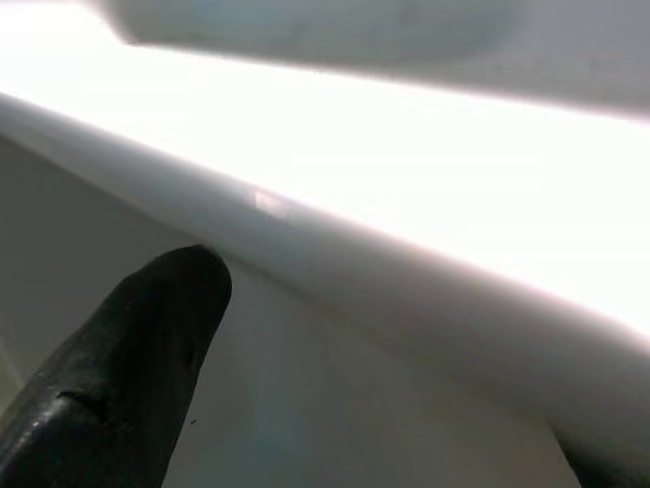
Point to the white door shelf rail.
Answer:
(418,297)

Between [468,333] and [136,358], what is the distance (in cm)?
10.1

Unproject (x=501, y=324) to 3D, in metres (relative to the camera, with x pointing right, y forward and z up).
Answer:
(0.050, 0.123, -0.023)

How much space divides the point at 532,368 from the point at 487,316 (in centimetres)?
2.2

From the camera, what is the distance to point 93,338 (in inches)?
2.38

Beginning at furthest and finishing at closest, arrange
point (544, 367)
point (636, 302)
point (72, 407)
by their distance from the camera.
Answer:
point (544, 367)
point (636, 302)
point (72, 407)

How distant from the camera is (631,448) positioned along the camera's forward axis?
0.372 ft

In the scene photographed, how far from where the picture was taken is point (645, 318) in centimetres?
8.9

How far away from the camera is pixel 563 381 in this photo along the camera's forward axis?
0.405ft

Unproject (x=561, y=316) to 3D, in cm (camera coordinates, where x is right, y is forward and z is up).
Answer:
(6.0, 10.9, -1.8)

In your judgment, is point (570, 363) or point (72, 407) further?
point (570, 363)

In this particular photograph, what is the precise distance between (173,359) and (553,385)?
0.360 ft

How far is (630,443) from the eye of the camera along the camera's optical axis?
0.113 meters

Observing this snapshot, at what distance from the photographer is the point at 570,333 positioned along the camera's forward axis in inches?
4.30

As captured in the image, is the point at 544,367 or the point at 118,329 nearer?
the point at 118,329

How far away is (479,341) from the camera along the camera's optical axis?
13.4 cm

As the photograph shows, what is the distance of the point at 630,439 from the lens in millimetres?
113
